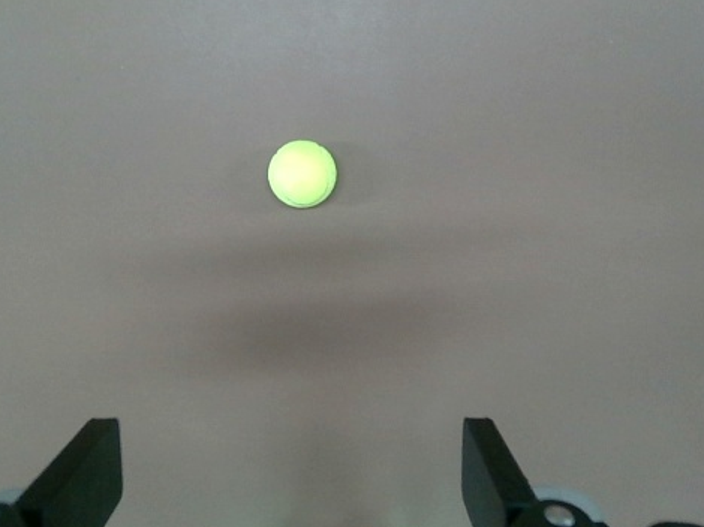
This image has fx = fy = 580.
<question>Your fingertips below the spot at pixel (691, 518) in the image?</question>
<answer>nope</answer>
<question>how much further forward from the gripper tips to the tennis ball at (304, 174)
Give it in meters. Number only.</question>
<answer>0.386</answer>
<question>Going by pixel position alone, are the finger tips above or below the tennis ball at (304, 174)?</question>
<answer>below</answer>
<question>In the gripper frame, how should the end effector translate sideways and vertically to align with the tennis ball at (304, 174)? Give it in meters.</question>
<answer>left: 0.014, up: 0.061</answer>
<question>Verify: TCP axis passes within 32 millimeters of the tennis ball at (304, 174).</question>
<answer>nope</answer>
